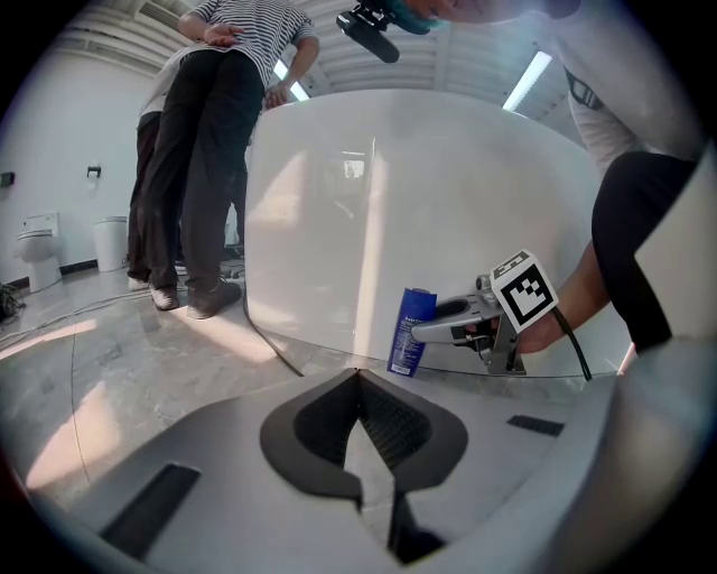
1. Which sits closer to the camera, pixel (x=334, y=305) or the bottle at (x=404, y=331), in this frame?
Comparing how far pixel (x=334, y=305) and the bottle at (x=404, y=331) are from the camera, the nearer is the bottle at (x=404, y=331).
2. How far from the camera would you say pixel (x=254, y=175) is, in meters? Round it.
The distance between the lens and pixel (x=254, y=175) is 0.32 m.
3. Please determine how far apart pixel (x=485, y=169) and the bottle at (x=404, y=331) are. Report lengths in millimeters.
A string stretched from pixel (x=485, y=169) to the bottle at (x=404, y=331) would measure 316 mm.
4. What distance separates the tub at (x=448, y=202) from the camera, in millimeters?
The distance from the camera to the tub at (x=448, y=202) is 254 mm.
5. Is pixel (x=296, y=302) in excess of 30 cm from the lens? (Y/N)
Y
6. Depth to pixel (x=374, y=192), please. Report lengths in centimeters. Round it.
The estimated depth of pixel (x=374, y=192) from the camera is 28 cm.
